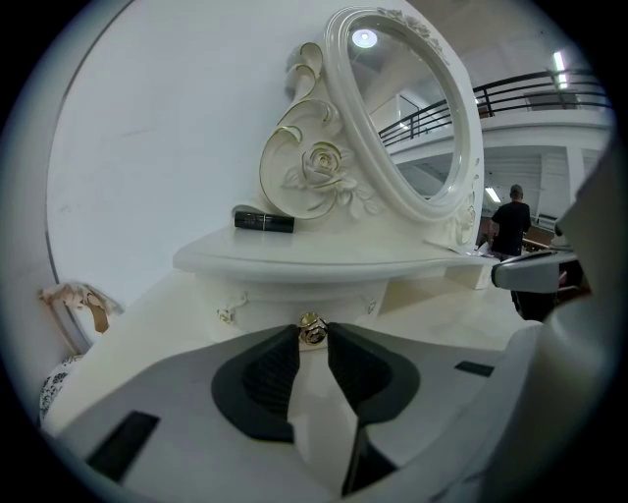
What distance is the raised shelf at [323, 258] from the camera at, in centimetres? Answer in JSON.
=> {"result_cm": 10.1}
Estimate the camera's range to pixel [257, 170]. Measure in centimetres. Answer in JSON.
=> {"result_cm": 17.2}
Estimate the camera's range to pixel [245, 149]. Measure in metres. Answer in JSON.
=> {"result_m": 0.187}
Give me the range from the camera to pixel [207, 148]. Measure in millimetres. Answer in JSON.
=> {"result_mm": 169}
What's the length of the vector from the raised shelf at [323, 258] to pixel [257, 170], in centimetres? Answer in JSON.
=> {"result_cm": 15.2}
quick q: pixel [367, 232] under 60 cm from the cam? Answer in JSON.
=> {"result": true}
